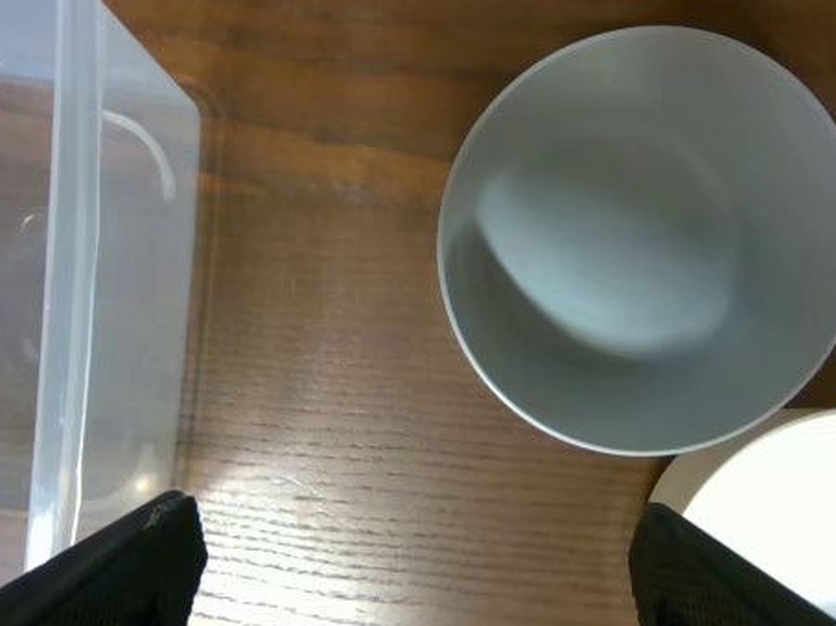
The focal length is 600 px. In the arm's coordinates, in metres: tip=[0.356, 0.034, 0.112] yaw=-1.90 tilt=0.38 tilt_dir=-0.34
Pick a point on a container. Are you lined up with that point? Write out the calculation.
Container: pixel (11, 122)
Where the gripper would land: (408, 408)
Error right in the picture ~ -0.143 m
Error up in the picture ~ 0.102 m
Picture right, in the arm's axes = (cos(yaw), sin(yaw)) = (cos(-1.90), sin(-1.90)) = (-0.323, -0.946)
Picture up, in the arm's axes = (-sin(yaw), cos(yaw)) = (0.946, -0.323)
Move = error right * picture right + error up * picture up = -0.143 * (-0.323, -0.946) + 0.102 * (0.946, -0.323) = (0.143, 0.102) m
New position = tip + move = (0.356, 0.034) + (0.143, 0.102) = (0.499, 0.136) m
Distance to move = sqrt(0.143**2 + 0.102**2) = 0.176 m
Lined up (within 0.02 m)? 0.176 >= 0.02, so no
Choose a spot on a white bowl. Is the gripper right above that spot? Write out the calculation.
White bowl: pixel (654, 212)
Where the gripper would land: (408, 408)
Error right in the picture ~ 0.088 m
Error up in the picture ~ 0.071 m
Picture right, in the arm's axes = (cos(yaw), sin(yaw)) = (cos(-1.90), sin(-1.90)) = (-0.323, -0.946)
Picture up, in the arm's axes = (-sin(yaw), cos(yaw)) = (0.946, -0.323)
Move = error right * picture right + error up * picture up = 0.088 * (-0.323, -0.946) + 0.071 * (0.946, -0.323) = (0.039, -0.106) m
New position = tip + move = (0.356, 0.034) + (0.039, -0.106) = (0.395, -0.072) m
Distance to move = sqrt(0.039**2 + (-0.106)**2) = 0.113 m
Lined up (within 0.02 m)? 0.113 >= 0.02, so no
